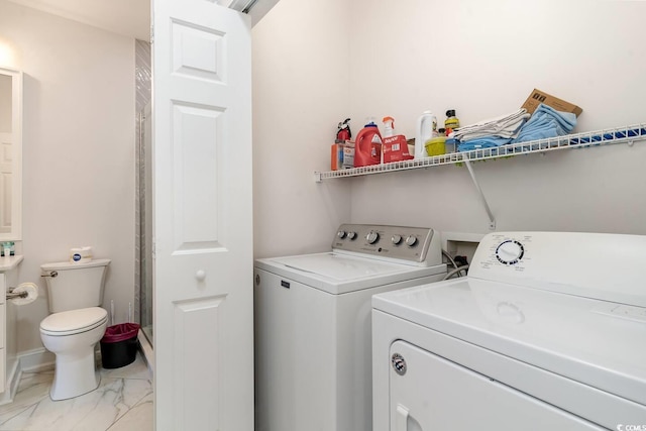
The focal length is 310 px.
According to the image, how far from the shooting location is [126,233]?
9.14 feet

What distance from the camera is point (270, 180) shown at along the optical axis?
6.37 feet

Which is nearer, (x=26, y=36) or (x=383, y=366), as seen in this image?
(x=383, y=366)

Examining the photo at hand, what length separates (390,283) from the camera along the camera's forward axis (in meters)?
1.33

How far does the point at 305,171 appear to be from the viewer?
2.08 metres

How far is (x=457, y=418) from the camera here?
0.74 metres

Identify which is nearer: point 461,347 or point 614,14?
point 461,347

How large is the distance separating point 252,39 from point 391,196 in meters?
1.29

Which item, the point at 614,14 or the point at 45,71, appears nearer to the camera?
the point at 614,14

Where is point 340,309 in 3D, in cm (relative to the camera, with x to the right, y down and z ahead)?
(7, 36, 118)

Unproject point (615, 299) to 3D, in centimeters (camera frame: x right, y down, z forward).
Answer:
(86, 25, 91)

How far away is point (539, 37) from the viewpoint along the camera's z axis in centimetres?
135

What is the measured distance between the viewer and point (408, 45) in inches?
75.2

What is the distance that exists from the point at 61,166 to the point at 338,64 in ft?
7.76

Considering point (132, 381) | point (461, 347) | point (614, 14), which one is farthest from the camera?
point (132, 381)

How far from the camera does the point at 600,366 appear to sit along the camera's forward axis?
55 centimetres

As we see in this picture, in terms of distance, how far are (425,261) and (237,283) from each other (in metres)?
0.91

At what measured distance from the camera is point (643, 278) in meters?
0.88

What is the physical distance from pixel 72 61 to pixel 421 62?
277 cm

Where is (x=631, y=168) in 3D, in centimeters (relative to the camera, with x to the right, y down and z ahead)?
(112, -17, 112)

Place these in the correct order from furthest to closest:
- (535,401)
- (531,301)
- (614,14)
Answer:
(614,14), (531,301), (535,401)

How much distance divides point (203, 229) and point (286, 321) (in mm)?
581

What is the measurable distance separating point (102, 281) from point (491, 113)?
3071 mm
